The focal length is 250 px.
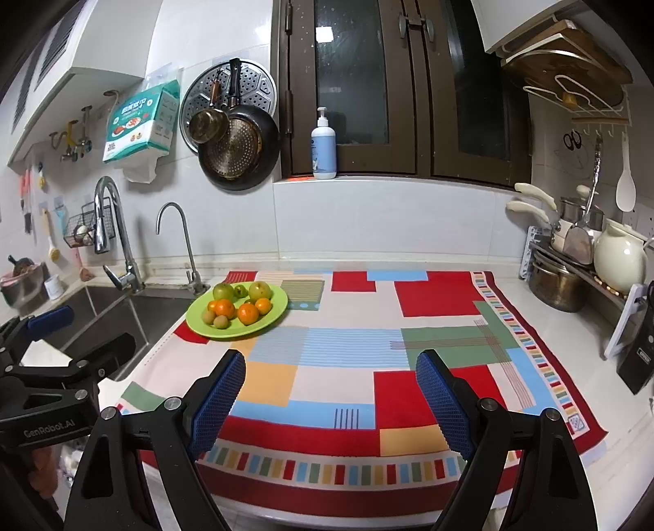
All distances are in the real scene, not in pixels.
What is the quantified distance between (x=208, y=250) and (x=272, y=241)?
0.21 metres

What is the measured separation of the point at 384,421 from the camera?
0.878ft

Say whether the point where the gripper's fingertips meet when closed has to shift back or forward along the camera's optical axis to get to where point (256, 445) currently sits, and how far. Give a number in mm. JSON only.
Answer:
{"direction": "forward", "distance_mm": 109}

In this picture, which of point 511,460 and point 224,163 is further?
point 224,163

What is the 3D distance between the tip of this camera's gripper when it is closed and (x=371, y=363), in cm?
26.0

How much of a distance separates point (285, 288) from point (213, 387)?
52.9cm

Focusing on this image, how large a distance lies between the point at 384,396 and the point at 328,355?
0.382ft

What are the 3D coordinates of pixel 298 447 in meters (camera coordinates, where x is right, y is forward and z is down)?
(-0.037, 0.238, 0.188)

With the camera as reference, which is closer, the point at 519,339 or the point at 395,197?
the point at 519,339

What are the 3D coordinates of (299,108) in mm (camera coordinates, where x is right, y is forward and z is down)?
(-85, 554, -462)

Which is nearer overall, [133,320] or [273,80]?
[273,80]

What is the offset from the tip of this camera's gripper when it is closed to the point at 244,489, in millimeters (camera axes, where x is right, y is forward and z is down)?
(-91, 54, 180)

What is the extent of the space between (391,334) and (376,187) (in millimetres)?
353

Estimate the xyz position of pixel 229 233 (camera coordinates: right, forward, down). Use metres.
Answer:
(-0.281, 0.652, -0.133)

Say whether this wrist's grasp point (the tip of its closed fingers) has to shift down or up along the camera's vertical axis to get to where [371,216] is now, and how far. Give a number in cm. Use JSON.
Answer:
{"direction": "up", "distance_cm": 19.7}

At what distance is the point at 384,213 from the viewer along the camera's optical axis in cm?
60.0

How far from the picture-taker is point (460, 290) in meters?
0.56

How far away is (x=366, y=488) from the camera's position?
0.19 m

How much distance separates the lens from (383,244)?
63.4 centimetres

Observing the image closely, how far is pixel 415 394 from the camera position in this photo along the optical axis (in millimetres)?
302

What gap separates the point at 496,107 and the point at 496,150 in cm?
14.3

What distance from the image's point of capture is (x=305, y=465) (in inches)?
8.55

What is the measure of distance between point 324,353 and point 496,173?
68.2 cm

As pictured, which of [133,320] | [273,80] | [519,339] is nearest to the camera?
[519,339]

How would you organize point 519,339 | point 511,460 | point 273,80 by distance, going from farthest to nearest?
point 273,80
point 519,339
point 511,460

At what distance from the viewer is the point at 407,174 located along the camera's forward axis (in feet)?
2.01

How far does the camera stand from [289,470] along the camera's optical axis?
0.690ft
